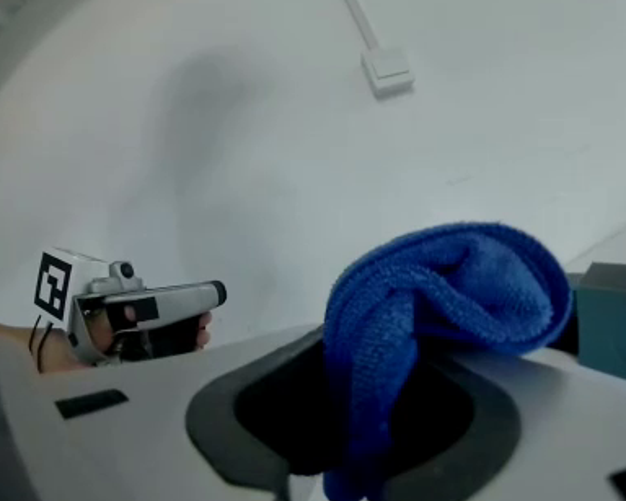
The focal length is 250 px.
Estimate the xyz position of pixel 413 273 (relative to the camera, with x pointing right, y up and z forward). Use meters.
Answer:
(0.035, -0.009, 0.082)

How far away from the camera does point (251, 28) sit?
41.3 cm

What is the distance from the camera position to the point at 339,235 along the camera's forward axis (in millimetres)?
479

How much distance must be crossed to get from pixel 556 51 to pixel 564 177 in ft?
1.204

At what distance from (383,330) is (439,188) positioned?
45.1 cm

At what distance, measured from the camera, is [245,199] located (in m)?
0.485

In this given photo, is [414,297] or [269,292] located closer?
[414,297]

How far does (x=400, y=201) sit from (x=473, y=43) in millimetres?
426

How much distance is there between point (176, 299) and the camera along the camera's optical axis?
212mm

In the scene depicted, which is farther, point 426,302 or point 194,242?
point 194,242

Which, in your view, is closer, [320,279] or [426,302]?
[426,302]

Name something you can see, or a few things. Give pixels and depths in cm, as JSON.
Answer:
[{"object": "cloth", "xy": [440, 304], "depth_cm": 8.2}]

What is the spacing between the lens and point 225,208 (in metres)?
0.492

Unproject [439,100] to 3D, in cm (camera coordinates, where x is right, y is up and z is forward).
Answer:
(25.5, 30.7, 40.3)

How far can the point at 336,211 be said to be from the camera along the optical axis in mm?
471

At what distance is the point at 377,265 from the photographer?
8.8cm

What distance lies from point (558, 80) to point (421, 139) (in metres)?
0.461

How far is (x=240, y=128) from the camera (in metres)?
0.457
